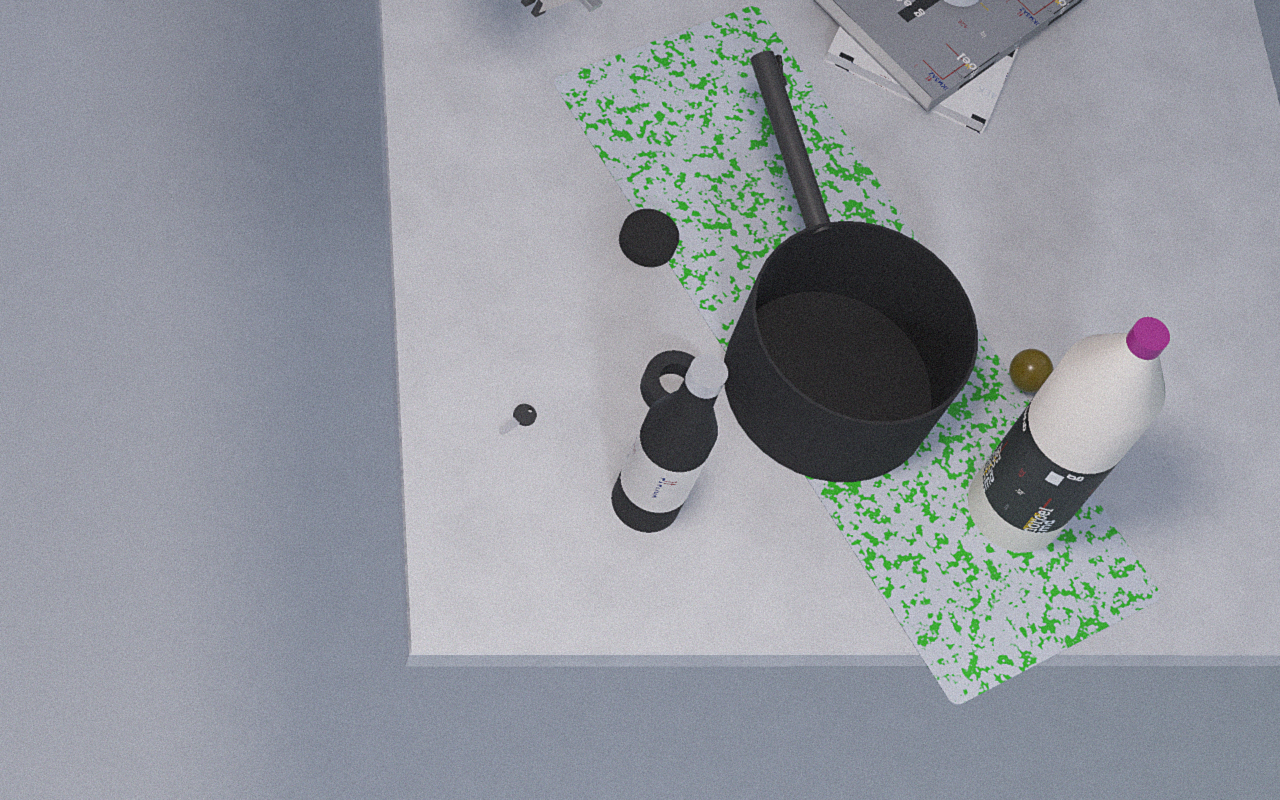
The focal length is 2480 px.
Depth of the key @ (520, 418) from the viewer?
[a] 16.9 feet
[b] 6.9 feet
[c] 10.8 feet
b
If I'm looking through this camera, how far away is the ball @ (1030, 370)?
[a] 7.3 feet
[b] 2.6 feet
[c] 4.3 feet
a
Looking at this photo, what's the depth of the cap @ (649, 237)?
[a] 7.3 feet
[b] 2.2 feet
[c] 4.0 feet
a
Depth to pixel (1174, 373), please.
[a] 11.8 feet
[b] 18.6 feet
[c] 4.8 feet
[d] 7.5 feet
d
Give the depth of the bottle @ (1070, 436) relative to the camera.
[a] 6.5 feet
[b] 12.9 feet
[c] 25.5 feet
a
